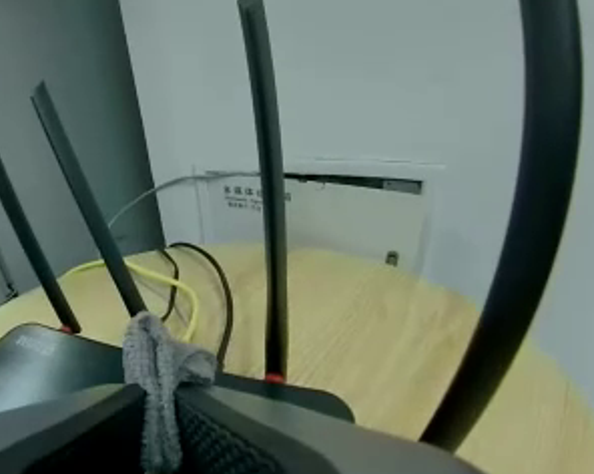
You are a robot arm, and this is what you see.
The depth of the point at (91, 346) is 150 mm.
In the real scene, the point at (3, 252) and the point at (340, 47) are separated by 467 mm, point to point.
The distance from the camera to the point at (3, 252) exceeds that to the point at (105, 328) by 39 mm.
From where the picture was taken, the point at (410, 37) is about 269 mm away.
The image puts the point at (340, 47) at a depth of 290 mm.
